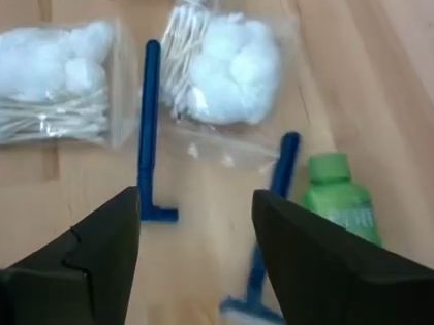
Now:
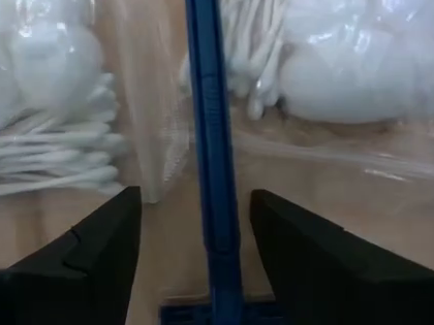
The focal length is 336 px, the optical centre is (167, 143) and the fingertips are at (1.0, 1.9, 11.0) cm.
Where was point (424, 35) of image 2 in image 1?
[248, 84]
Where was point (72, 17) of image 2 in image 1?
[94, 58]
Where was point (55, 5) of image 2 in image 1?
[87, 53]
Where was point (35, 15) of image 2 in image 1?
[78, 56]
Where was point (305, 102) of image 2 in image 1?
[196, 111]
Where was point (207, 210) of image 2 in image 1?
[140, 150]
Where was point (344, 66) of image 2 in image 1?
[213, 95]
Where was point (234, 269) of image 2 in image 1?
[148, 178]
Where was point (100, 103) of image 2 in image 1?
[99, 99]
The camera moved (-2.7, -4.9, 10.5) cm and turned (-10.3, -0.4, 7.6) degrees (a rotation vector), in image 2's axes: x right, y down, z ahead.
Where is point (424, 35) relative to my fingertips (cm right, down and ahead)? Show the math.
In image 1: (248, 84)
Lens distortion: small
Without the rotation = (248, 84) rotated by (10.3, 0.4, -7.6) degrees = (242, 8)
Shift in x = 242 - 424 = -182 px
Pixels from centre = 242 - 167 = 75 px
Depth = (focal length * move right - pixels from centre * move ahead) / shift = (336 * (-2.7) - 75 * 10.5) / (-182) = (-907.2 - 787.5) / (-182) = -1694.7 / (-182) = 9.3 cm
Right of the camera ~ 7.3 cm
Down from the camera ~ -3.0 cm
Offset = (right, down, depth) - fingertips = (7.3, -3.0, 9.3) - (1.0, 1.9, 11.0) = (6.3, -4.9, -1.7) cm
Would the fingertips close on that exact spot? no
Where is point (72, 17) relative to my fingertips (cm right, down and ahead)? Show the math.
In image 1: (94, 58)
Lens distortion: small, but the shift is too small to rely on once the turn is undone
Depth ~ 10.0 cm
Right of the camera = (x - centre x) * depth / focal length = (72 - 167) * 10.0 / 336 = -2.8 cm
Down from the camera = (y - centre y) * depth / focal length = (17 - 143) * 10.0 / 336 = -3.8 cm
Offset = (right, down, depth) - fingertips = (-2.8, -3.8, 10.0) - (1.0, 1.9, 11.0) = (-3.8, -5.7, -1.0) cm
Would the fingertips close on that exact spot? no
